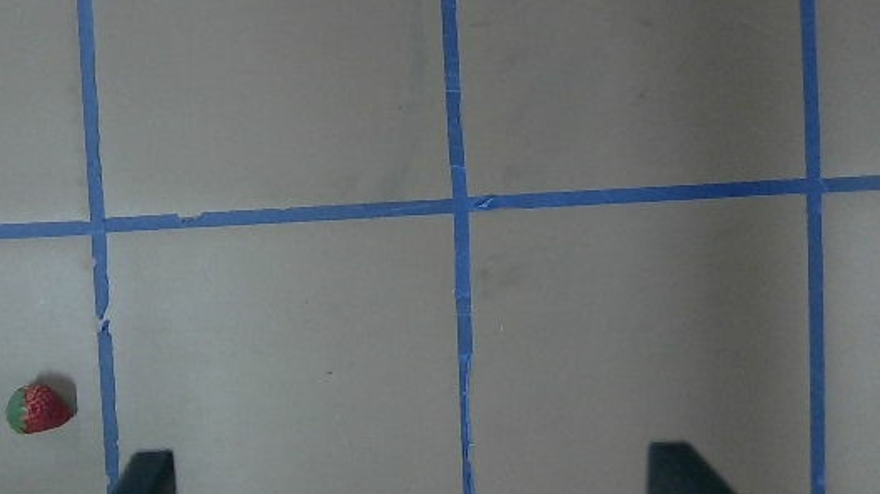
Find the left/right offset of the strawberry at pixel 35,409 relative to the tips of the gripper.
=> 8.6 in to the left
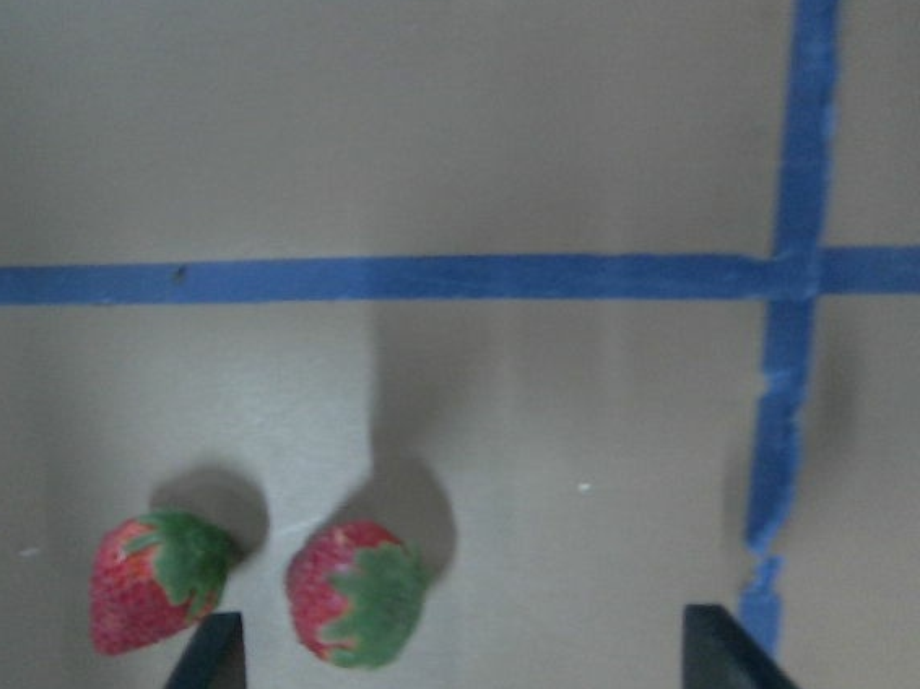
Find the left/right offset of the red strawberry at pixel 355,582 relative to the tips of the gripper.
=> 0.9 in to the left
